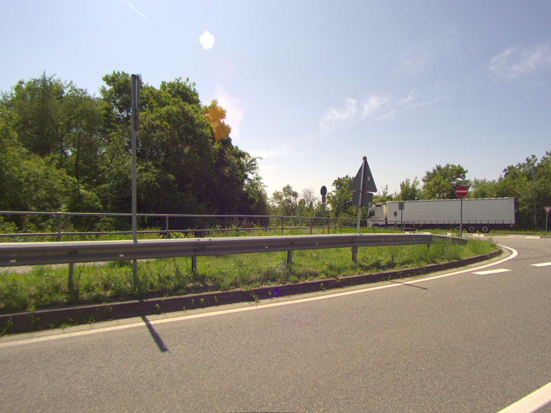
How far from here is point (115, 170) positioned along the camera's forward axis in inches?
695

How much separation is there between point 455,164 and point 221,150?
141 feet

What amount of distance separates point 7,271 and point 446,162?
201 ft

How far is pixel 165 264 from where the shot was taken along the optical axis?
6955 millimetres

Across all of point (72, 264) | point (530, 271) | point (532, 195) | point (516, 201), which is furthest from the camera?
point (532, 195)

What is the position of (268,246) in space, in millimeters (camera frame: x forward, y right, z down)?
(6683, -136, 763)

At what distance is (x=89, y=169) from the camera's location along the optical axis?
1885cm

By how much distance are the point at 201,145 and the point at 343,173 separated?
4816 cm

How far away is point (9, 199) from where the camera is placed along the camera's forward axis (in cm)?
1424

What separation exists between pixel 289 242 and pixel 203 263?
6.01ft

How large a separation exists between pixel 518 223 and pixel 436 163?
1622cm

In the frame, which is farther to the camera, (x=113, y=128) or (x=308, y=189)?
(x=308, y=189)

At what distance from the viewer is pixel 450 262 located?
9.67 m

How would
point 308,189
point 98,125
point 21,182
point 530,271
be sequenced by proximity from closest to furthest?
1. point 530,271
2. point 21,182
3. point 98,125
4. point 308,189

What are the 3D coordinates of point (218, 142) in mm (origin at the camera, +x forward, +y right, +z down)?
(25308, -4282, -4625)

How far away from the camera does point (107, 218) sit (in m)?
16.4

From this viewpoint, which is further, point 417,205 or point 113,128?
point 417,205

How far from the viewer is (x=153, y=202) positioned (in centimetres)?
2045

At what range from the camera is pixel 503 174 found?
46.8 meters

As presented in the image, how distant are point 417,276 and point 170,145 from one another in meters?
17.5

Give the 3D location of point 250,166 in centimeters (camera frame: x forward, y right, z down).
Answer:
(3207, -236, -368)

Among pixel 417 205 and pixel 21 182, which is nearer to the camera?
pixel 21 182

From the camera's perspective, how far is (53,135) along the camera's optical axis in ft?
69.5
